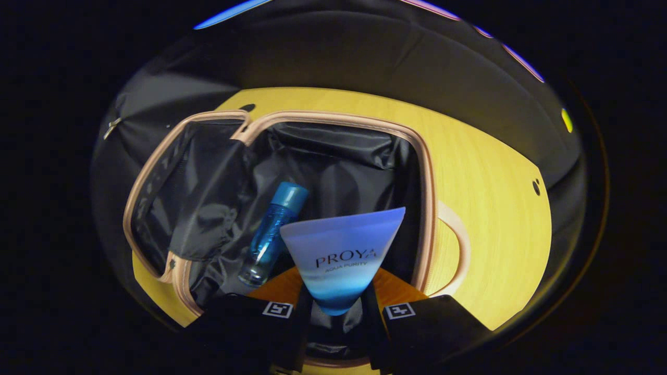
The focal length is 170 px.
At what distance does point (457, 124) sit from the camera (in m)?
0.319

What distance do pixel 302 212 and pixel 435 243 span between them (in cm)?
15.5

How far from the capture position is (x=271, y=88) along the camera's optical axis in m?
0.364

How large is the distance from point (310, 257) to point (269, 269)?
12.0 cm

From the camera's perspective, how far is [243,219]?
0.197m

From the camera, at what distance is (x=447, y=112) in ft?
1.004

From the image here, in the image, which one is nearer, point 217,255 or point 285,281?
point 285,281

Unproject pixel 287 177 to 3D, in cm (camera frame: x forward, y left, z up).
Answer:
(22.5, 6.6, 2.3)

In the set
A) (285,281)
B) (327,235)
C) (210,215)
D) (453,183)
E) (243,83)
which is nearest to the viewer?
(327,235)

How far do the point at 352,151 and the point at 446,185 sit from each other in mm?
172

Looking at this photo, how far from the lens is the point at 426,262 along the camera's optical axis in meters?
0.112

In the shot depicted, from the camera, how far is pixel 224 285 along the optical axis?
15.2cm

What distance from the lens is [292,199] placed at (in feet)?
0.615

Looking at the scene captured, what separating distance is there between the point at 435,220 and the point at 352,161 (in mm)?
144

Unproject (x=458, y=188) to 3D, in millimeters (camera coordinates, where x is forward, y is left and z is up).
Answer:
(231, -215, 7)

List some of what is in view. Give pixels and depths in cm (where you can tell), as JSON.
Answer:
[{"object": "pale blue tube", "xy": [341, 256], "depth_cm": 7.9}, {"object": "blue bottle", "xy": [268, 236], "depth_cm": 16.8}, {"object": "open suitcase", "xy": [425, 199], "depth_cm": 14.2}, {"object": "light wooden table", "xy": [500, 208]}]

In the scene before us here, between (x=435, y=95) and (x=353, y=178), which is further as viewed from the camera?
(x=435, y=95)

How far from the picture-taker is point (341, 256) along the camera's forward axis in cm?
7.9
